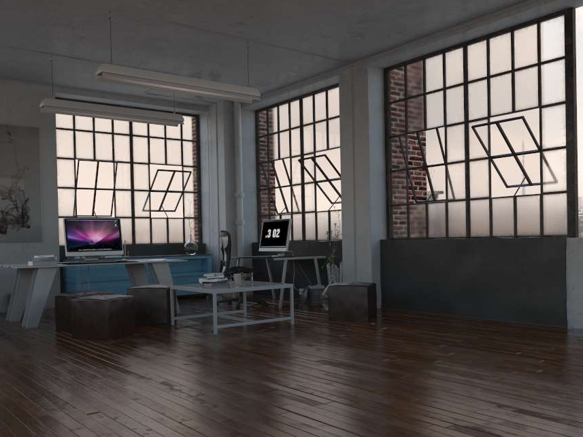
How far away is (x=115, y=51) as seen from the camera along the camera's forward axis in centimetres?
746

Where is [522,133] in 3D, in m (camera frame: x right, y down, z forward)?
(2.40, -0.88, 6.29)

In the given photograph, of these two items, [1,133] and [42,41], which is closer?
[42,41]

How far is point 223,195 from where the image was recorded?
10117 mm

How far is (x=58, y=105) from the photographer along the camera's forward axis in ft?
24.5

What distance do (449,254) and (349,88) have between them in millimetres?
2675

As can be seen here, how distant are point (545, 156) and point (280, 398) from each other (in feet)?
13.9

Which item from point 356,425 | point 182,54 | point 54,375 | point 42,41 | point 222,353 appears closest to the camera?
point 356,425

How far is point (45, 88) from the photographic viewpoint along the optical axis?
29.3 ft

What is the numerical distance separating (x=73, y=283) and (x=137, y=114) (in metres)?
2.67

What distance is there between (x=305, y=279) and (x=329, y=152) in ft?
105

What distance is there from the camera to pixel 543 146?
6.30 meters

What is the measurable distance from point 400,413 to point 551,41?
4.72 metres

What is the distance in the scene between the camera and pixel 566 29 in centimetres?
610

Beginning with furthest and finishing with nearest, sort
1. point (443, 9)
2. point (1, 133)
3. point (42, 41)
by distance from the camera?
point (1, 133) > point (42, 41) > point (443, 9)

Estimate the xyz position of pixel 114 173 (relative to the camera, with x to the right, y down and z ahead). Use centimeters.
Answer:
(-283, -72, 973)

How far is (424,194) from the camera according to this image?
7712mm

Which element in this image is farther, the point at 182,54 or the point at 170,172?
the point at 170,172

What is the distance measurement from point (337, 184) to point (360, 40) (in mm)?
2359

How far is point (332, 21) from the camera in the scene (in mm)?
6594

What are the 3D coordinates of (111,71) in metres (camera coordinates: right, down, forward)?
(-1.77, -1.44, 6.03)

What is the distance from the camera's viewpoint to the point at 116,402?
347 centimetres
